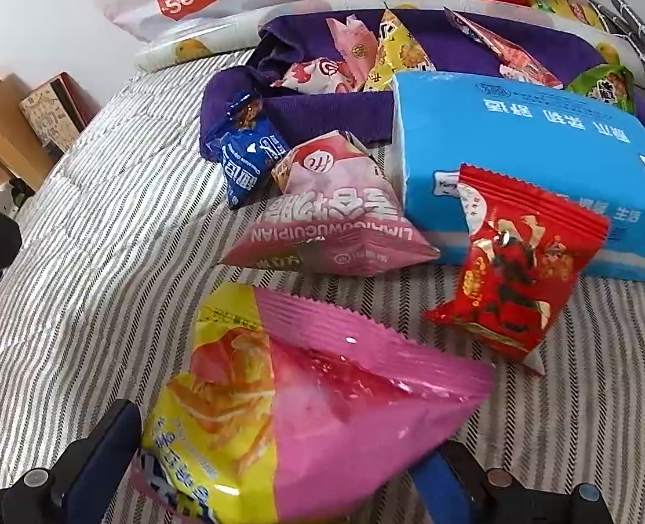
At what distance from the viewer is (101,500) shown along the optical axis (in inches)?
2.42

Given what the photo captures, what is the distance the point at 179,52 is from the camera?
35.5 centimetres

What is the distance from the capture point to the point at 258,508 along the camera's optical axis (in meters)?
0.070

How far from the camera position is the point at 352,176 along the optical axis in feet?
0.409

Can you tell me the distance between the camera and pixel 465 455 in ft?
0.258

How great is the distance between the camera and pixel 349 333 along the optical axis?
92 millimetres

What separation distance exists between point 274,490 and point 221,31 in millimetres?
428

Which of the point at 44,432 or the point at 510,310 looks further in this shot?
the point at 44,432

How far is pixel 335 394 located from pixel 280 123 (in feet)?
0.525

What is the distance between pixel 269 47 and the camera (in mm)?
284

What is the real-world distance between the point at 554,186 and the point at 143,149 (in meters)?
0.293

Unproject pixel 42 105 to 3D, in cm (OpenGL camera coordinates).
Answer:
(-58.1, 37.3, -54.4)

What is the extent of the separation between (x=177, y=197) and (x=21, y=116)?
0.747 m

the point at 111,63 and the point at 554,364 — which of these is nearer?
the point at 554,364

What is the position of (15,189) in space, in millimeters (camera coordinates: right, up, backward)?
(-844, 244, -720)

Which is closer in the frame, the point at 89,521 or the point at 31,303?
the point at 89,521

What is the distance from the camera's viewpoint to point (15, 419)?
0.449ft
